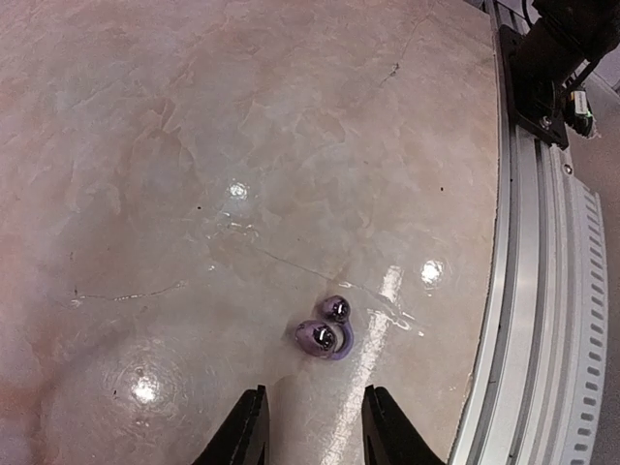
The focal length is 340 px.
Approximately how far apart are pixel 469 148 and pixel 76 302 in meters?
0.26

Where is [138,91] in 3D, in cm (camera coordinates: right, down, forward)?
(-11.0, -9.0, 18.7)

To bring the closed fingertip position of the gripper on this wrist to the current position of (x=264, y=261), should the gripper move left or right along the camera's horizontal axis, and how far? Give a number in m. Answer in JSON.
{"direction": "left", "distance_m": 0.023}

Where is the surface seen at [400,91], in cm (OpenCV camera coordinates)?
(6.6, -10.4, 23.1)

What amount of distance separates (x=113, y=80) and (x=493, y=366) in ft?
0.96

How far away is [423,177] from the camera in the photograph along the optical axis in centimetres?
20.1

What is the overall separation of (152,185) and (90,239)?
0.04 meters

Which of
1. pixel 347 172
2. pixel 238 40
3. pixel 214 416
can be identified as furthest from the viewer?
pixel 238 40

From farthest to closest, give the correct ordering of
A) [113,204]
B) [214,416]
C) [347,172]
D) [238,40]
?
[238,40]
[347,172]
[113,204]
[214,416]

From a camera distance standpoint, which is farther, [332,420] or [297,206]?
[297,206]

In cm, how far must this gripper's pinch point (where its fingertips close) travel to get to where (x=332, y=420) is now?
5.4

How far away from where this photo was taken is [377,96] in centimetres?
22.3

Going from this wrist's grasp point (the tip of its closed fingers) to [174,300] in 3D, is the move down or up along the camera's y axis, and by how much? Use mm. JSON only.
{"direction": "up", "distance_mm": 20}

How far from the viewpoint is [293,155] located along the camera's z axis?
0.19m

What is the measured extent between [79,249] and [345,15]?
0.28 m

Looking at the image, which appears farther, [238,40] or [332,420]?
[238,40]

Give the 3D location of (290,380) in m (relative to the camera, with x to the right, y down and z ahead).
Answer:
(-0.009, 0.064, 0.141)

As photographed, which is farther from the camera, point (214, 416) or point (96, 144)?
point (96, 144)

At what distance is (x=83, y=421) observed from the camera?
4.42 inches

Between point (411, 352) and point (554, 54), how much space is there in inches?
11.28

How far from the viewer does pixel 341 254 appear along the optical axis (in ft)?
0.56

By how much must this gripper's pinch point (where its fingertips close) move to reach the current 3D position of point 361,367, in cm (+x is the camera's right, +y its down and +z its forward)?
(2.2, 1.1, 5.5)

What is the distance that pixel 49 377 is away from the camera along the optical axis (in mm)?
116

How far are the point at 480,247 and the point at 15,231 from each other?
0.27 meters

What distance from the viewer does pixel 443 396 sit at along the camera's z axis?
0.15 m

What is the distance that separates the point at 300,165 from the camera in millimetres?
187

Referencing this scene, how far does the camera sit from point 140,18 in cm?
21.7
